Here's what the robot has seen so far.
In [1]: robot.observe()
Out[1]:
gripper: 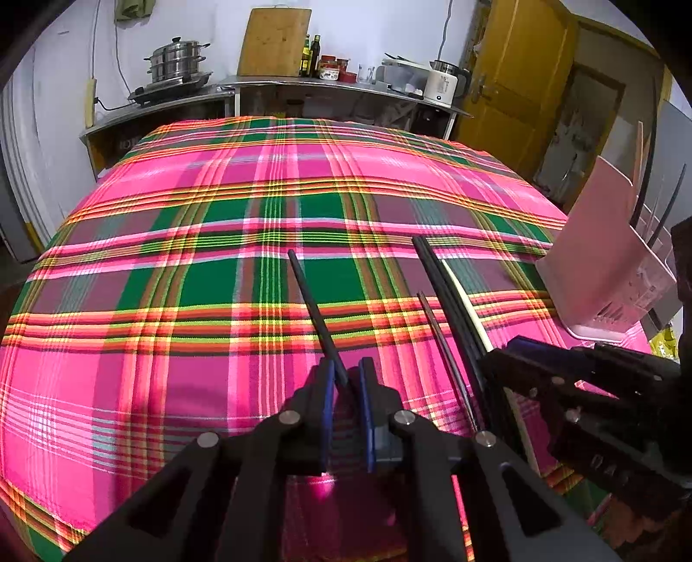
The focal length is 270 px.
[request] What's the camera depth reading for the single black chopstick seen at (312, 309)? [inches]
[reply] about 5.8 in
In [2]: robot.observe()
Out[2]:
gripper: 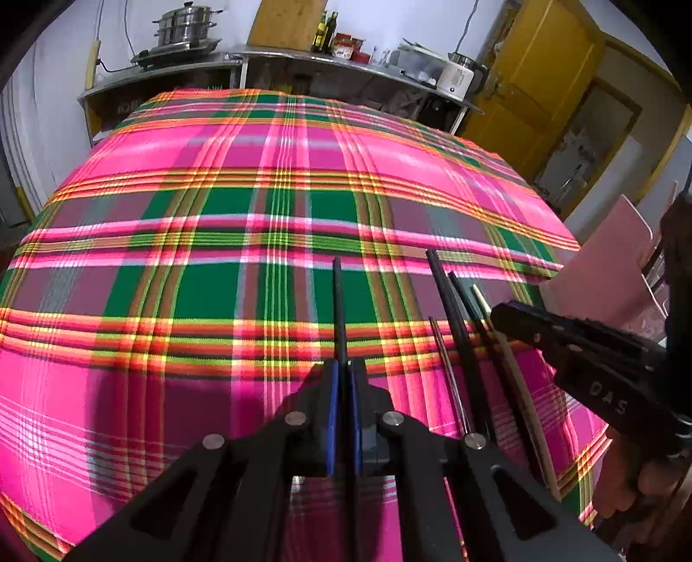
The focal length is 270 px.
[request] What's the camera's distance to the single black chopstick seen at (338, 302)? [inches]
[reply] about 5.9 in
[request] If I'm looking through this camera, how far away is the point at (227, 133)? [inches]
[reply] about 9.0 in
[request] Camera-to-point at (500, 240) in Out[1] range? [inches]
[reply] about 9.2 in
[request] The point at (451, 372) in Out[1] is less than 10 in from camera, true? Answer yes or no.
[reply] yes
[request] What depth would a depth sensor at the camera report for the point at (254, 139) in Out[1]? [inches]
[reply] about 12.2 in
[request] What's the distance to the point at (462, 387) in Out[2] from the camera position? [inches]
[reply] about 5.5 in
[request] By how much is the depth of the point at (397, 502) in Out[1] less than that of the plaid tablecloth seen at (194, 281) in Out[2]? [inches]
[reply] 1.6 in
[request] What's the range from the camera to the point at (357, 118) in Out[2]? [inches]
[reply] about 13.2 in
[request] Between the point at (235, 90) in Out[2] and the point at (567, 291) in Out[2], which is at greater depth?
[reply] the point at (235, 90) in Out[2]
